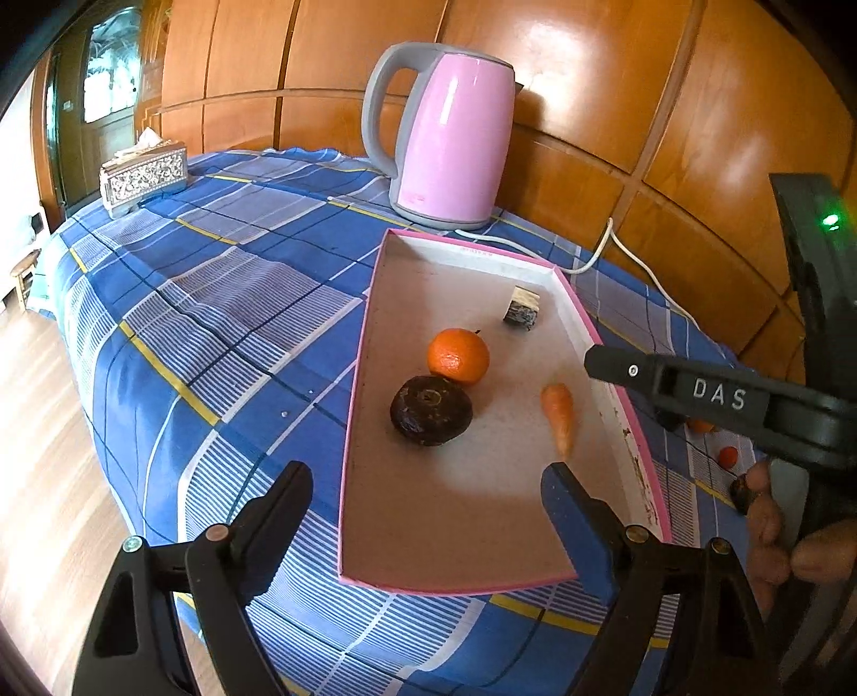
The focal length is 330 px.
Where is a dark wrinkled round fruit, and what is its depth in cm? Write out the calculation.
Pixel: (429, 409)
Edges: (400, 388), (461, 433)
Size in pixels = sqrt((461 - 400)^2 + (433 - 388)^2) = 76 px
Physical size: about 4.1 cm
Depth = focal length * physical size / size in pixels = 330 * 4.1 / 76 = 17.8 cm
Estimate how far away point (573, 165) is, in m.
0.412
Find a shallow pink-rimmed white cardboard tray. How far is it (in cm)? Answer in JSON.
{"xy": [453, 518], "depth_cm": 15.8}
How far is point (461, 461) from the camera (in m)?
0.181
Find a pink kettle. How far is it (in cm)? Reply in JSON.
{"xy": [444, 170], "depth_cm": 33.4}
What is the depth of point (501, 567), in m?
0.144
